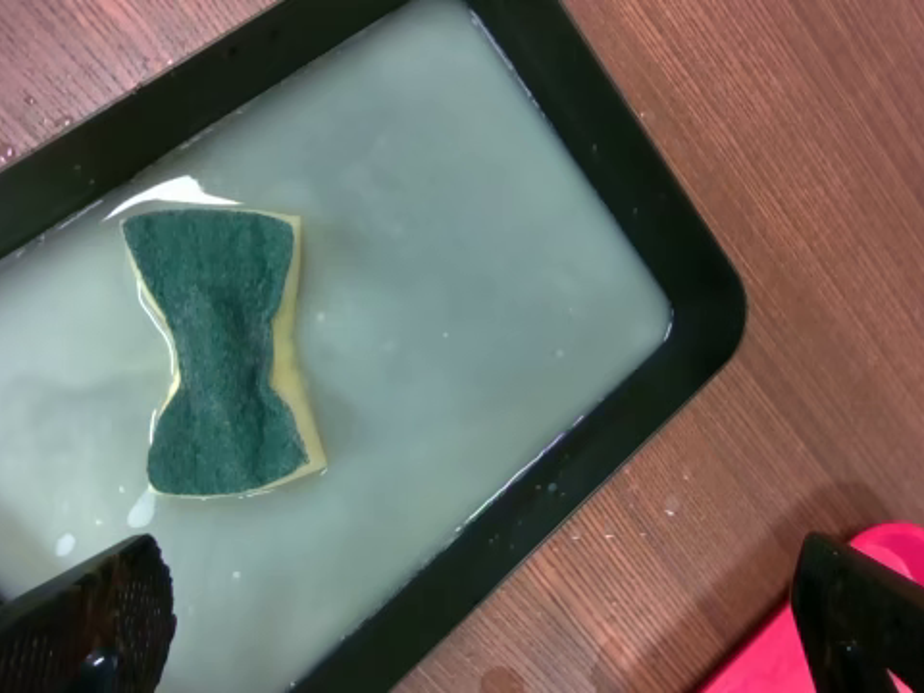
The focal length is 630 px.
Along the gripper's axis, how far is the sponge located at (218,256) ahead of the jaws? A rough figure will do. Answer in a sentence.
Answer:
The along-axis distance from the fingertips to the sponge located at (218,256) works out to 11 centimeters.
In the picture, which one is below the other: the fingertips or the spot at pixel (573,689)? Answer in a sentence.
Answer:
The spot at pixel (573,689) appears below the fingertips in the picture.
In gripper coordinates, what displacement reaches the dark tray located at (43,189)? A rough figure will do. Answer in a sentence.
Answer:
You'd move 13 centimeters to the left, 3 centimeters up and 11 centimeters forward.
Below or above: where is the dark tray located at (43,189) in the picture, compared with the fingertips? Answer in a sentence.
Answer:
The dark tray located at (43,189) appears above the fingertips in the picture.
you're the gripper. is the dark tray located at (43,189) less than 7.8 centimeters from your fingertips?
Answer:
no
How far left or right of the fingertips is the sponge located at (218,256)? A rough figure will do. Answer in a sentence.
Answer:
The off-center distance of the sponge located at (218,256) from the gripper centerline is 8 centimeters to the left.
